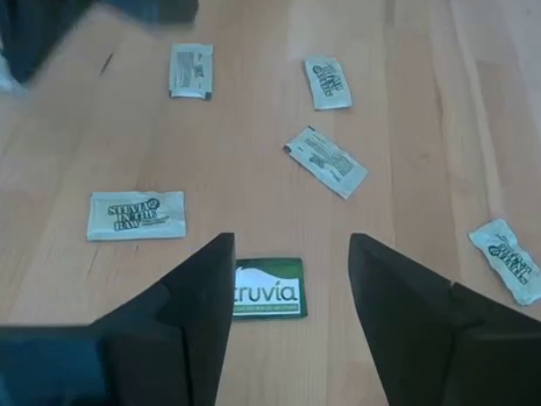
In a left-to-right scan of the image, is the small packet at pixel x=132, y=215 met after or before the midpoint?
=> Before
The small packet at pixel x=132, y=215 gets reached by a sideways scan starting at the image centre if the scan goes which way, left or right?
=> Left
